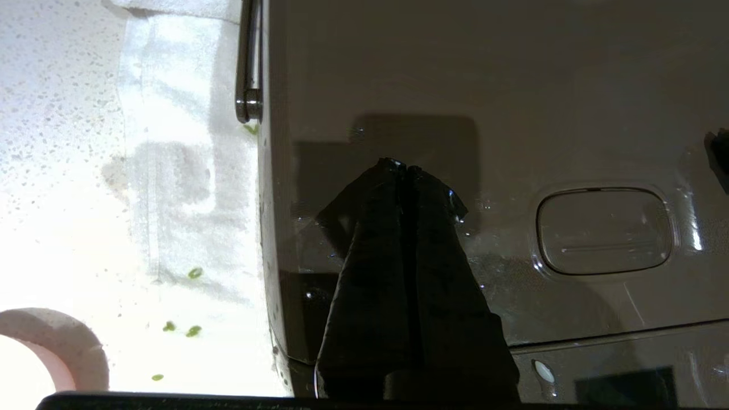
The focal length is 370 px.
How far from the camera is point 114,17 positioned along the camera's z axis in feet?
1.047

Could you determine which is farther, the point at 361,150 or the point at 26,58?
the point at 26,58

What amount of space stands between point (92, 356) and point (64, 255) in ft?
0.259

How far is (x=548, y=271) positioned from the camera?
183 millimetres

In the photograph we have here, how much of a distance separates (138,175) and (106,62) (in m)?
0.103

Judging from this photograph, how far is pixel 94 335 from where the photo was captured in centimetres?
27.5

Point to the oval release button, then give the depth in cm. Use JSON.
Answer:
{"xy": [605, 231], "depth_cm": 19.0}

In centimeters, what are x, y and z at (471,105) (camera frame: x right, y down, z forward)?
(5.5, -5.5, 19.3)

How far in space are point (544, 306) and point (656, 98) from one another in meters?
0.125

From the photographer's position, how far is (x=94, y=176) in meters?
0.296

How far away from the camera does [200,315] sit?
11.48 inches

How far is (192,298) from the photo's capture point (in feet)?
0.961

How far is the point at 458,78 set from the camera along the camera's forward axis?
0.638ft

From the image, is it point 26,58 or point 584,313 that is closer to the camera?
point 584,313

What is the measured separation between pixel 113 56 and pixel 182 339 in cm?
24.5

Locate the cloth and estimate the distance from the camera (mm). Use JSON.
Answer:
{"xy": [170, 171], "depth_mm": 307}

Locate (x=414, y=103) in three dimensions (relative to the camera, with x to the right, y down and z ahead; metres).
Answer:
(0.025, -0.054, 0.187)

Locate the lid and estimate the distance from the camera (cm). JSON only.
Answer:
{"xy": [512, 102], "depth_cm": 19.7}

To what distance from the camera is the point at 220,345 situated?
29.0cm
